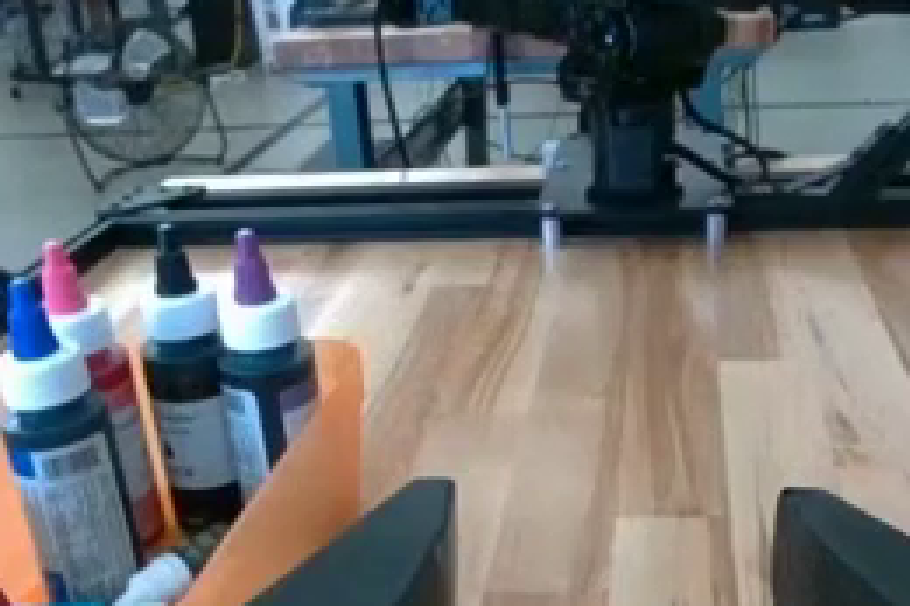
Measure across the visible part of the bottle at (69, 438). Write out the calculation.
Actual span ≈ 3.3 cm
Opposite edges: (8, 457), (109, 427)
Span in the image = sqrt((109 - 8)^2 + (457 - 427)^2) = 105 px
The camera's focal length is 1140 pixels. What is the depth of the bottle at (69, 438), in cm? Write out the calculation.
Distance from the camera = focal length * actual span / span in the image = 1140 * 3.3 / 105 = 35.8 cm
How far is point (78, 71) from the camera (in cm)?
420.3
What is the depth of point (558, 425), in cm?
51.1
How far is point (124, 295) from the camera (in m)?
0.70
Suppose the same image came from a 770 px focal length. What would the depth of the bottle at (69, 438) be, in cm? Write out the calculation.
Distance from the camera = focal length * actual span / span in the image = 770 * 3.3 / 105 = 24.2 cm
